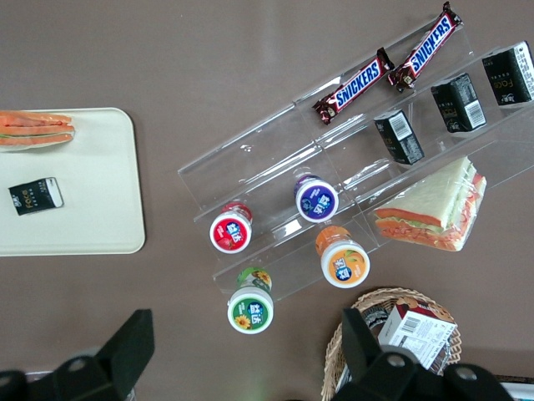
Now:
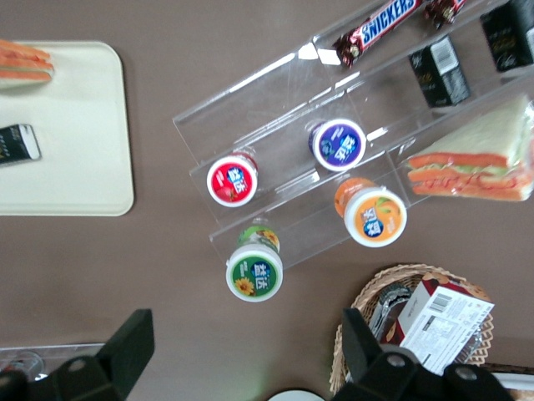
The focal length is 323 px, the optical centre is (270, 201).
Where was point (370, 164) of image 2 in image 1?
[344, 214]
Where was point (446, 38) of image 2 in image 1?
[401, 113]
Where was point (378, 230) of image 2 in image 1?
[347, 275]
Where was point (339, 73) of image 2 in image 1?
[319, 129]
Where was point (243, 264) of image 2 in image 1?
[241, 304]
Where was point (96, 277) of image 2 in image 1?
[112, 307]
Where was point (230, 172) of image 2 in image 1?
[229, 226]
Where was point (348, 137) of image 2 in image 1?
[323, 196]
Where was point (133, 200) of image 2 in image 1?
[145, 239]
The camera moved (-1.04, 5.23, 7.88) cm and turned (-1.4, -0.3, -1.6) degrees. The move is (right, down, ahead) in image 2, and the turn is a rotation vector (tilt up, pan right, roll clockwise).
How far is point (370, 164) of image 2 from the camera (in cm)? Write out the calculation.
Match in image 1: (344, 214)
Lens distortion: small
Without the rotation = (344, 214) rotated by (1.4, 0.3, 1.6) degrees = (345, 208)
Disparity in y = 208 - 164 = 44 px
Pixels from centre = 208 - 201 = 7 px
Depth = (focal length * move down - pixels from centre * move ahead) / disparity = (323 * 5.23 - 7 * 7.88) / 44 = (1689.29 - 55.16) / 44 = 1634.13 / 44 = 37.1 cm
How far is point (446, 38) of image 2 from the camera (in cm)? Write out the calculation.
Match in image 1: (401, 113)
Lens distortion: small
Without the rotation = (401, 113) rotated by (1.4, 0.3, 1.6) degrees = (406, 108)
Disparity in y = 108 - 38 = 70 px
Pixels from centre = 108 - 201 = -93 px
Depth = (focal length * move down - pixels from centre * move ahead) / disparity = (323 * 5.23 - (-93) * 7.88) / 70 = (1689.29 - (-732.84)) / 70 = 2422.13 / 70 = 34.6 cm
